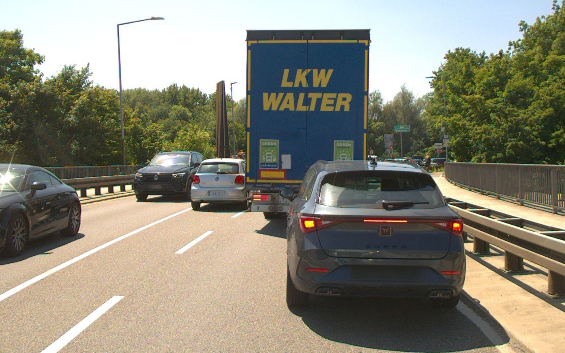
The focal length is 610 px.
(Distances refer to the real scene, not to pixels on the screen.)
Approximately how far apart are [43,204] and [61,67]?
1095 inches

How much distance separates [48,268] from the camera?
8.24m

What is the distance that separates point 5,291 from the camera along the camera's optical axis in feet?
22.8

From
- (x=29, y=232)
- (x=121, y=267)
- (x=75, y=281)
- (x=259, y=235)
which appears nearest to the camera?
(x=75, y=281)

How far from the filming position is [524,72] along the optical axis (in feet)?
169

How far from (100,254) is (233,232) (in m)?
3.49

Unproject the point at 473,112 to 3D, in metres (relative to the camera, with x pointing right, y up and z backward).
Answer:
(15.60, 5.01, -49.88)

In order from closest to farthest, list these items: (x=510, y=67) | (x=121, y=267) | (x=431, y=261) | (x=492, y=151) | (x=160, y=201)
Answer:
(x=431, y=261), (x=121, y=267), (x=160, y=201), (x=492, y=151), (x=510, y=67)

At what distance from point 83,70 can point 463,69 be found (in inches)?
1682

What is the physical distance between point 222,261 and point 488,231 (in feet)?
12.4

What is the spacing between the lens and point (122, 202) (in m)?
20.7

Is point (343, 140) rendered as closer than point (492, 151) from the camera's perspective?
Yes

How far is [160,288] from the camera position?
7137 mm

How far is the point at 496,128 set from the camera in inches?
1712

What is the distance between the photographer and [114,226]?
13.4 m

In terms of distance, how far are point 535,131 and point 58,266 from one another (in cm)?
4156

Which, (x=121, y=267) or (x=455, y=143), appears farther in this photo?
(x=455, y=143)

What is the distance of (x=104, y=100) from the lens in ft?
119

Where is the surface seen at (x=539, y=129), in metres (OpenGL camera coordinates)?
(18.55, 3.22, -44.17)

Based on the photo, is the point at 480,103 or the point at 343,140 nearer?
the point at 343,140

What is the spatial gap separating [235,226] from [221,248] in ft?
11.1

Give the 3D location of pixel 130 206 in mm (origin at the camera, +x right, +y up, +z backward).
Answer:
(-4770, -884, -19194)

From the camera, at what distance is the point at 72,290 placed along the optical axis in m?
6.91
